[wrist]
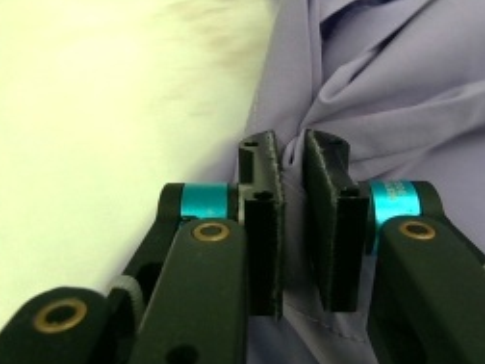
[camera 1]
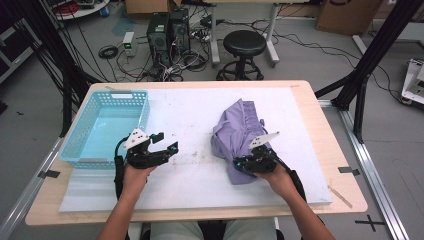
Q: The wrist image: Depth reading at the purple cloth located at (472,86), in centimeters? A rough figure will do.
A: 12 cm
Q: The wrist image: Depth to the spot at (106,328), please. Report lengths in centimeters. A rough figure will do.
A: 6 cm
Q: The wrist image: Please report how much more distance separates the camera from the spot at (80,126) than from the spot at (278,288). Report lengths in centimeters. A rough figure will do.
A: 7 cm
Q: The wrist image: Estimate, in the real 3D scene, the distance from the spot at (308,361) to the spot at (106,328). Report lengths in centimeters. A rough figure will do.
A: 5 cm
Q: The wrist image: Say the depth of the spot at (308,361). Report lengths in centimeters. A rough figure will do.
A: 9 cm
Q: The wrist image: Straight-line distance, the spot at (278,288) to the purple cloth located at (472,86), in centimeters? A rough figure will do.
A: 8 cm
